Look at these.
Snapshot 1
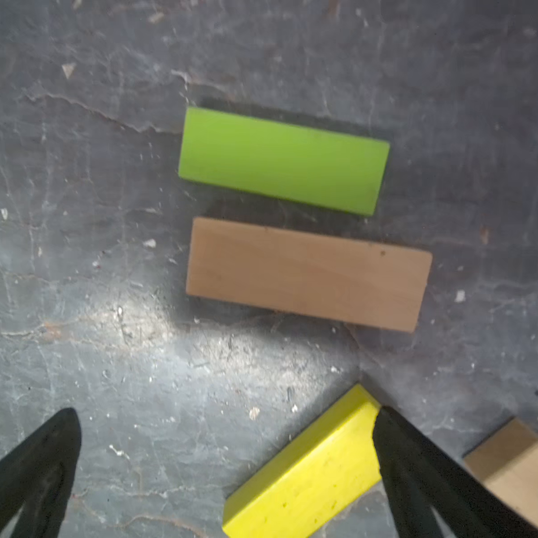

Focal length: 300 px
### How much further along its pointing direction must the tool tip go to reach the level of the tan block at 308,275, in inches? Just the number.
1.7

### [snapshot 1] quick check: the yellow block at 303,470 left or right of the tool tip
right

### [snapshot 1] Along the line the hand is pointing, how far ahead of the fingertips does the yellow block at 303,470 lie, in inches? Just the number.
0.7

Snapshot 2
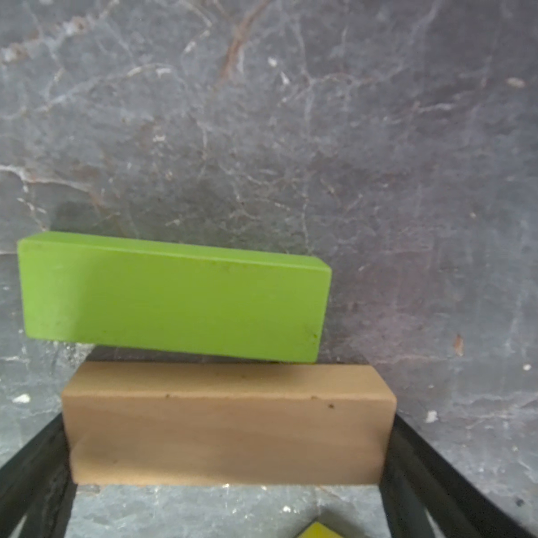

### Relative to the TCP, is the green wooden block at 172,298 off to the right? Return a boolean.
false

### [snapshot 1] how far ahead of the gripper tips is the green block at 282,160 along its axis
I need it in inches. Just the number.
2.2

